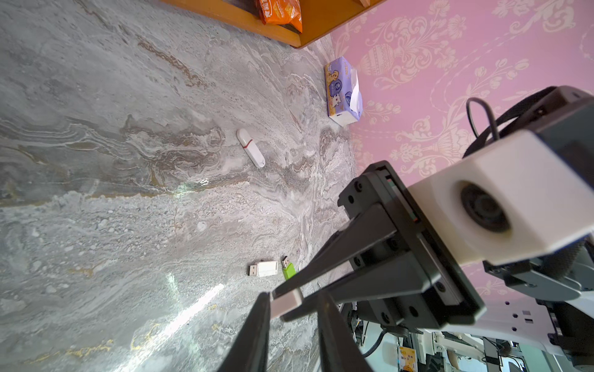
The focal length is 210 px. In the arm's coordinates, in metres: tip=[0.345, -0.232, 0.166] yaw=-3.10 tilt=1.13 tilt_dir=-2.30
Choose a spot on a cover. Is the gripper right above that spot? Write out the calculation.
Cover: pixel (286, 301)
Where the gripper would land: (148, 271)
Error right in the image ≈ 0.011 m
Error up in the image ≈ -0.004 m
Image right, in the arm's axes = (cos(yaw), sin(yaw)) = (cos(-3.10), sin(-3.10)) = (-0.999, -0.042)
Image up, in the arm's axes = (-sin(yaw), cos(yaw)) = (0.042, -0.999)
Move = error right × image right + error up × image up = 0.011 × (-0.999, -0.042) + (-0.004) × (0.042, -0.999) = (-0.011, 0.004) m
Target = tip + move = (0.345, -0.232) + (-0.011, 0.004) = (0.334, -0.228) m
Length of the move = √((-0.011)² + 0.004²) = 0.012 m
Lined up (within 0.02 m)? 0.012 < 0.02, so yes
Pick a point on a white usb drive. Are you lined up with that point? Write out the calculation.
White usb drive: pixel (264, 268)
Where the gripper would land: (148, 271)
Error right in the image ≈ 0.139 m
Error up in the image ≈ -0.013 m
Image right, in the arm's axes = (cos(yaw), sin(yaw)) = (cos(-3.10), sin(-3.10)) = (-0.999, -0.042)
Image up, in the arm's axes = (-sin(yaw), cos(yaw)) = (0.042, -0.999)
Move = error right × image right + error up × image up = 0.139 × (-0.999, -0.042) + (-0.013) × (0.042, -0.999) = (-0.139, 0.007) m
Target = tip + move = (0.345, -0.232) + (-0.139, 0.007) = (0.206, -0.225) m
Length of the move = √((-0.139)² + 0.007²) = 0.139 m
Lined up (within 0.02 m)? 0.139 ≥ 0.02, so no
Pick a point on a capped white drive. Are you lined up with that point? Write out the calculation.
Capped white drive: pixel (251, 148)
Where the gripper would land: (148, 271)
Error right in the image ≈ 0.103 m
Error up in the image ≈ 0.138 m
Image right, in the arm's axes = (cos(yaw), sin(yaw)) = (cos(-3.10), sin(-3.10)) = (-0.999, -0.042)
Image up, in the arm's axes = (-sin(yaw), cos(yaw)) = (0.042, -0.999)
Move = error right × image right + error up × image up = 0.103 × (-0.999, -0.042) + 0.138 × (0.042, -0.999) = (-0.097, -0.142) m
Target = tip + move = (0.345, -0.232) + (-0.097, -0.142) = (0.248, -0.374) m
Length of the move = √((-0.097)² + (-0.142)²) = 0.172 m
Lined up (within 0.02 m)? 0.172 ≥ 0.02, so no
